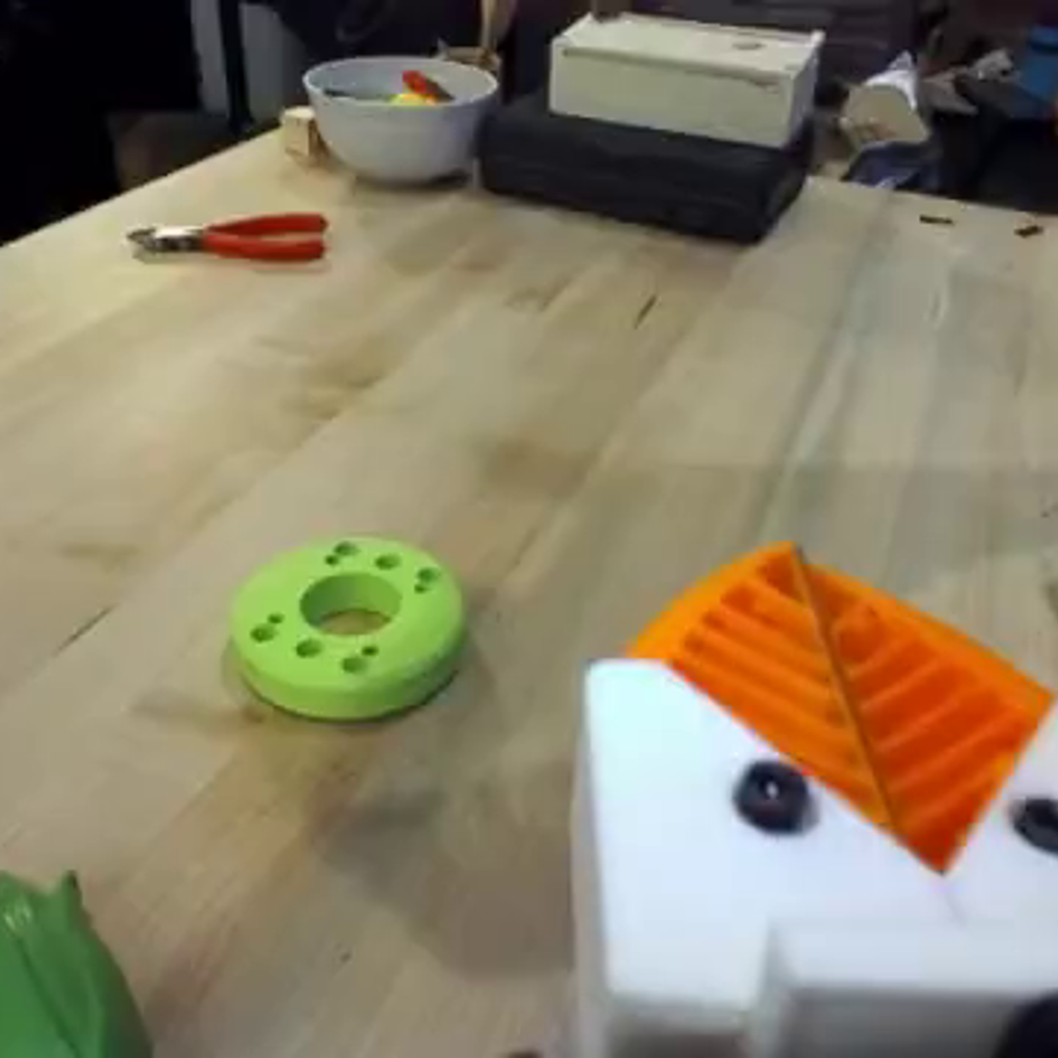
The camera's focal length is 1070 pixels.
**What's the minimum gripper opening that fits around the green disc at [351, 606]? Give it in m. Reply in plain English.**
About 0.085 meters.

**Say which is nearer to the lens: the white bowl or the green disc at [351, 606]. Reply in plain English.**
It looks like the green disc is nearer.

